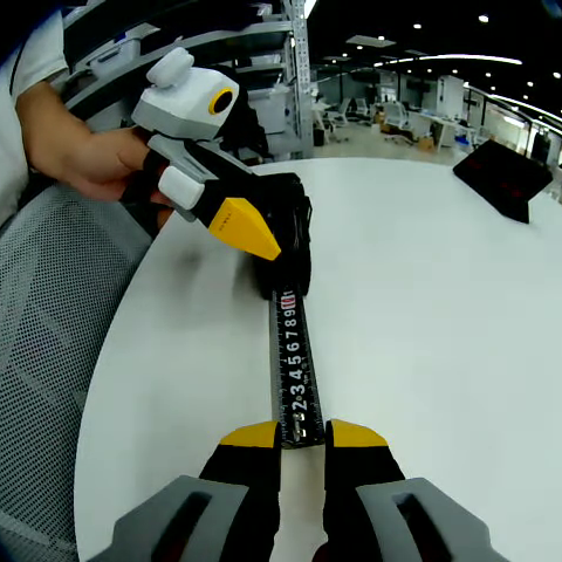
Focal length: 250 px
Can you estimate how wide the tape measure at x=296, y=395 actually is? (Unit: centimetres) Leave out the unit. 2.4
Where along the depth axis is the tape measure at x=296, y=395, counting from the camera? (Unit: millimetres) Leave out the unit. 123
